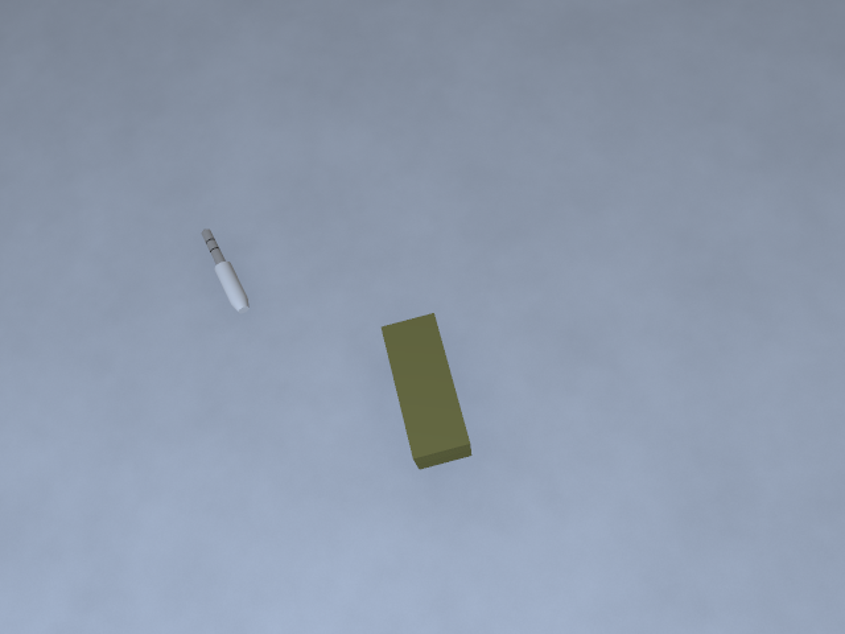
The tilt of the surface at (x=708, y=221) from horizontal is 0 deg.
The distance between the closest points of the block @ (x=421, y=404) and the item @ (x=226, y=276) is 92 mm.
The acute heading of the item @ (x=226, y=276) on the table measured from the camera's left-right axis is 61 deg.
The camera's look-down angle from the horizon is 68 deg.
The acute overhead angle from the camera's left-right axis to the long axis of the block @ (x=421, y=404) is 76 deg.
